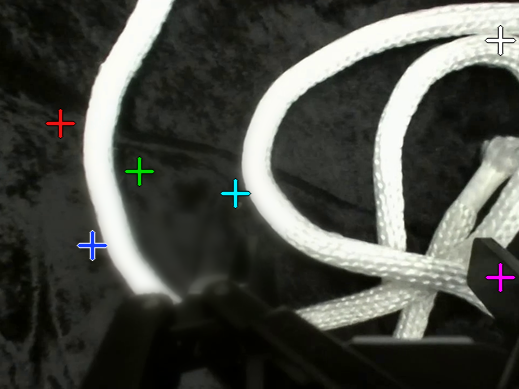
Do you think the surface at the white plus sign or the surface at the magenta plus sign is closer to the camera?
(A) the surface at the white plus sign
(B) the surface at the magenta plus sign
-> B
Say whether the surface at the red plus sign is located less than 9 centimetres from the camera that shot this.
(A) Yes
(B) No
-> B
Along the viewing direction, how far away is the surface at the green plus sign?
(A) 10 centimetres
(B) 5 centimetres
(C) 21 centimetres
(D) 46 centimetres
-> C
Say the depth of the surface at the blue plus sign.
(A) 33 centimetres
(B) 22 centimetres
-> B
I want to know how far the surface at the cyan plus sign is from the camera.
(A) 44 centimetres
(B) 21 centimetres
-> B
